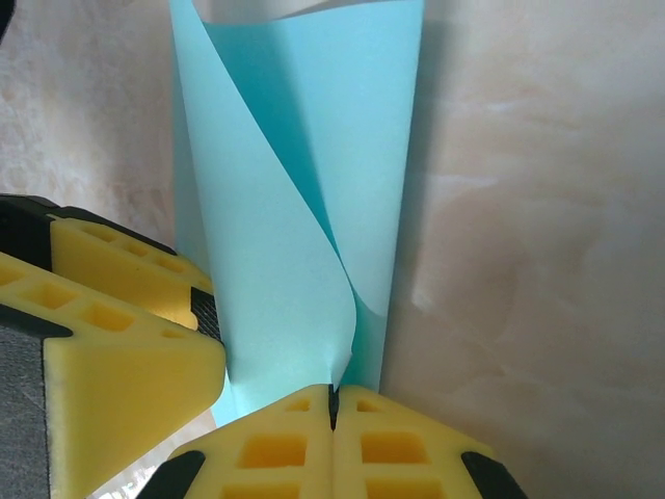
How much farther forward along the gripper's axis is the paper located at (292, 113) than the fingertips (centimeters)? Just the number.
3.1

